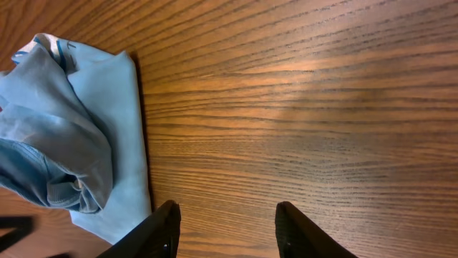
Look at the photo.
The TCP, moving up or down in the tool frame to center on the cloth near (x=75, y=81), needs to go 1.7 centimetres up.
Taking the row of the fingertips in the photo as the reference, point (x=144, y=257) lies below it.
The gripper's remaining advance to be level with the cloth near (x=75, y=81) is 16.0 centimetres.
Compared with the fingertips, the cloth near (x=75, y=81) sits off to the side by 15.5 centimetres to the left.
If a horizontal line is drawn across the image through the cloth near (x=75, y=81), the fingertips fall below it.
